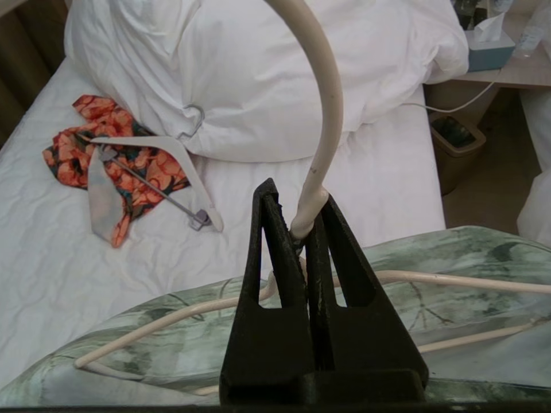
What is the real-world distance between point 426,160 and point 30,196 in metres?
1.017

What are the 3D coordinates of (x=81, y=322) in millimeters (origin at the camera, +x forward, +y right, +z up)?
(737, -396, -235)

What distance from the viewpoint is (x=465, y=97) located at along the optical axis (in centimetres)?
132.7

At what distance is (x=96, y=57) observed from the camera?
1.002m

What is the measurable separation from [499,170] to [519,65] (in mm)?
479

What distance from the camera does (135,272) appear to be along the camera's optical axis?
31.59 inches

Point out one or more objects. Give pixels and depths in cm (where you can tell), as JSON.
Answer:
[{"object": "shirt", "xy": [472, 253]}, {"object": "nightstand", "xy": [517, 63], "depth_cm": 130.4}, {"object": "flat white hanger", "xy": [185, 155]}, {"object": "bin", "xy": [454, 137], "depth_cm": 146.9}]

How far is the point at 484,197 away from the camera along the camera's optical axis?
5.047 feet

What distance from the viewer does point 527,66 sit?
1298 mm

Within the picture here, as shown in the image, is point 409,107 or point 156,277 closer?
point 156,277

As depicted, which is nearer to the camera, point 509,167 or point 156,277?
point 156,277

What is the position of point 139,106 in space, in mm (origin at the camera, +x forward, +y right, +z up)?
(960, -357, 263)

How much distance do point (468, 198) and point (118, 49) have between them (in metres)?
1.390

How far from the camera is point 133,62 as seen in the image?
917 mm

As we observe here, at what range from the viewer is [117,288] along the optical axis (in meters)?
0.780

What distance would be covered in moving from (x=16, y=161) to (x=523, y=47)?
165.0 cm

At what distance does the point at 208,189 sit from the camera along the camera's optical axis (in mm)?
920

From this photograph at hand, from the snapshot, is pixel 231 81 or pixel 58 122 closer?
pixel 231 81
